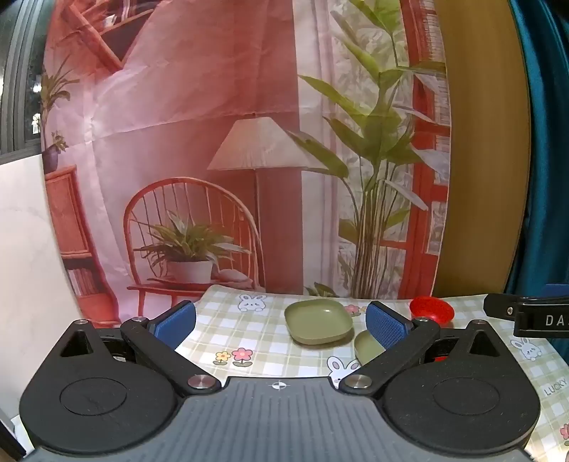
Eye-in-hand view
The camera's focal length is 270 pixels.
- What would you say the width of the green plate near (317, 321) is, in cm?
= 14.9
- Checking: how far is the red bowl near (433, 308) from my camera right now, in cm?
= 57.5
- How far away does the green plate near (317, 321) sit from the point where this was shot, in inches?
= 23.9
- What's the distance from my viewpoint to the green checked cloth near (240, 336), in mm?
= 565
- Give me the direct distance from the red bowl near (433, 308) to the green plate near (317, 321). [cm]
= 30.3
